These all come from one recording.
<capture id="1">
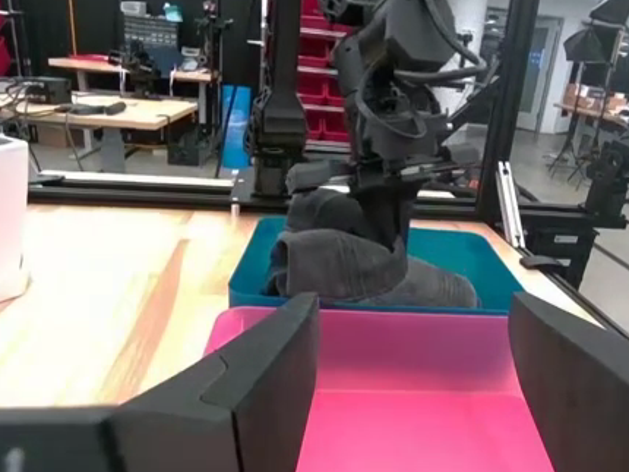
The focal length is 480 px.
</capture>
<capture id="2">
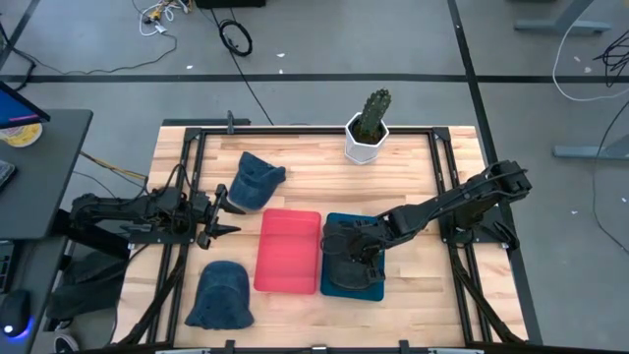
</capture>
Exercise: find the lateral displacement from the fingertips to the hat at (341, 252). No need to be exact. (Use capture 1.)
Left by 4 cm
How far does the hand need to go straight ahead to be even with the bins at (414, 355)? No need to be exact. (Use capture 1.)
23 cm
